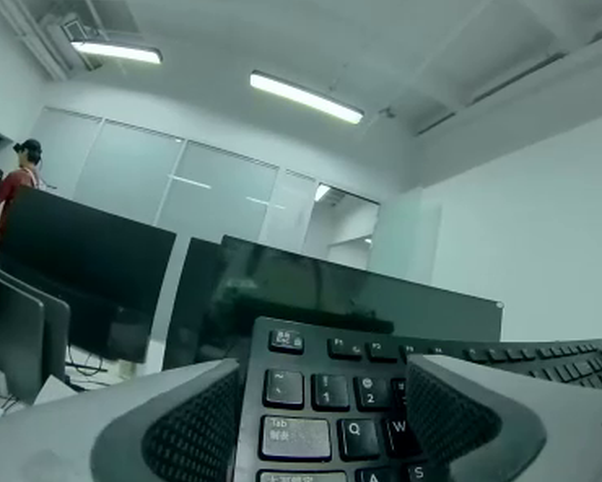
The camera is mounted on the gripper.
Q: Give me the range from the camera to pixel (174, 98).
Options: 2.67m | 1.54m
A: 2.67m
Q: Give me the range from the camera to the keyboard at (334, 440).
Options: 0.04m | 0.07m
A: 0.07m
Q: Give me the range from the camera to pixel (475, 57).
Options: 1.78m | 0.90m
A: 1.78m
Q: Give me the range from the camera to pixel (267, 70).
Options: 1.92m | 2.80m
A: 2.80m
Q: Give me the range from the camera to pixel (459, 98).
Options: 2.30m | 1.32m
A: 2.30m
